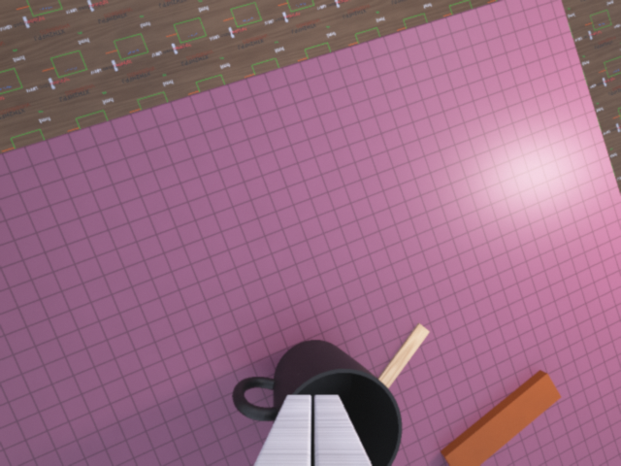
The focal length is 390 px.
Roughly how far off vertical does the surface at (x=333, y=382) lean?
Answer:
about 90°
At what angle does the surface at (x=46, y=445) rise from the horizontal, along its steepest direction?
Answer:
about 0°
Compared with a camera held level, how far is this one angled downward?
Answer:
about 79°
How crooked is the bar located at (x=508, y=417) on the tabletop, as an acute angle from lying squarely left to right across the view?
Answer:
about 33°
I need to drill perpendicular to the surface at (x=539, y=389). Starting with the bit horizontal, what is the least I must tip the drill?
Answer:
about 90°
